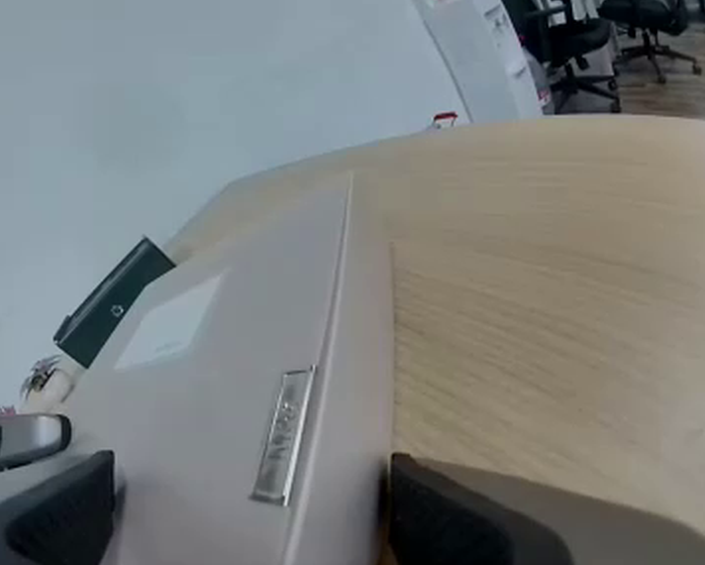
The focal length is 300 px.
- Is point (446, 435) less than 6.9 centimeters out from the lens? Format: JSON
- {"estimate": false}
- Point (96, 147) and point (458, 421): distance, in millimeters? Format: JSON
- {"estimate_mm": 975}
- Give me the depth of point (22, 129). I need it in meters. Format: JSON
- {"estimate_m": 0.444}
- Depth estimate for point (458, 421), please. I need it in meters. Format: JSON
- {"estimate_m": 0.110}
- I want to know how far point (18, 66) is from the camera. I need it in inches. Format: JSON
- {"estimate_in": 15.3}
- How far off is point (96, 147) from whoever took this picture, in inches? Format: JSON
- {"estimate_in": 23.3}
